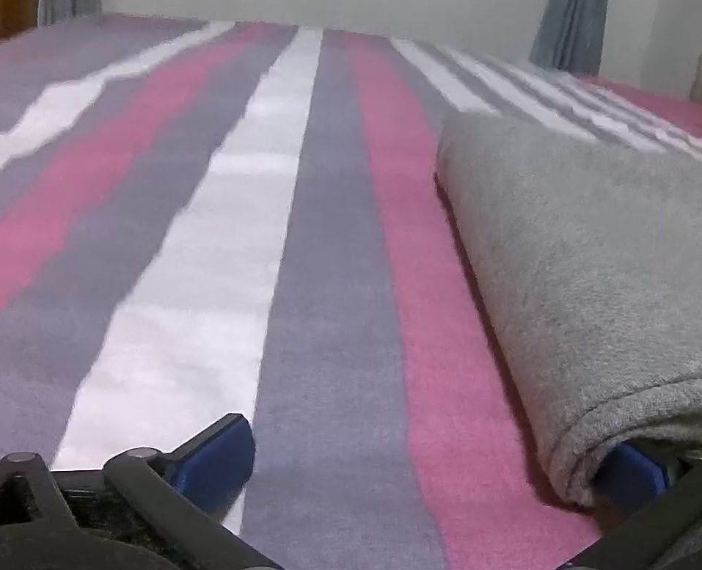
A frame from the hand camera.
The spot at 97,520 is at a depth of 8.6 cm.
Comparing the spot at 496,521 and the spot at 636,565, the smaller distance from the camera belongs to the spot at 636,565.
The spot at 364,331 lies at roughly 18.4 cm from the camera.
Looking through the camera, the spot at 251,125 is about 37.2 cm away.
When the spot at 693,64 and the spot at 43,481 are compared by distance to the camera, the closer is the spot at 43,481.
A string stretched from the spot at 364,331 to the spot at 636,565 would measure 13.1 cm.
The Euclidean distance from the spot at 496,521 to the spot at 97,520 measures 9.3 cm.
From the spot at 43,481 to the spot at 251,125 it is 32.6 cm.
